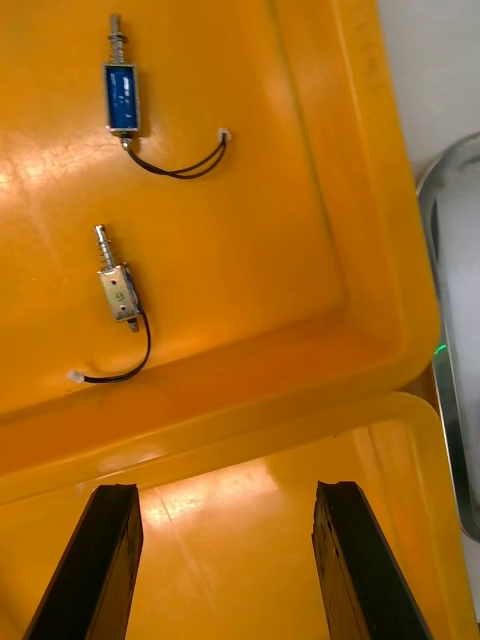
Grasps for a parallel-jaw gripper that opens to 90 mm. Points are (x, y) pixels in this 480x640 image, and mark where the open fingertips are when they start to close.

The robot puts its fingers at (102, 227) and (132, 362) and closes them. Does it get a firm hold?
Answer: No

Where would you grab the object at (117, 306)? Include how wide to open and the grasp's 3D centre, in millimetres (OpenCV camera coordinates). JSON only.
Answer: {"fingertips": [[86, 279], [148, 263]], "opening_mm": 37, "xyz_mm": [-64, -22, 221]}

